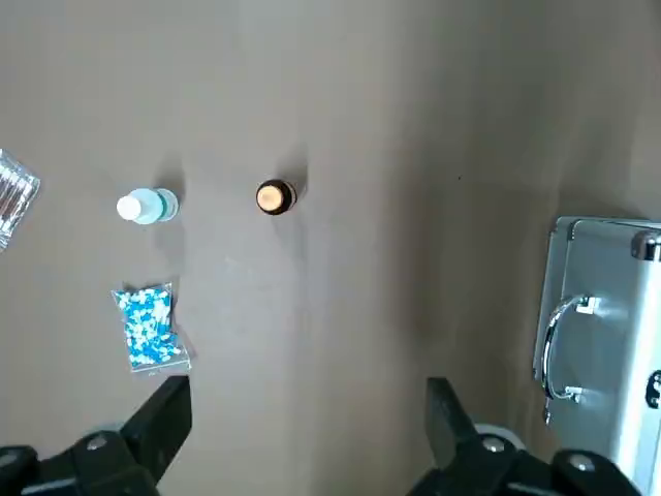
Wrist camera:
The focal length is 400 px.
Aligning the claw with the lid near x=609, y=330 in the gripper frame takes 25.8 cm right and 4.5 cm down.
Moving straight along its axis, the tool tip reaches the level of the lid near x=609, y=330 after 20.6 cm.
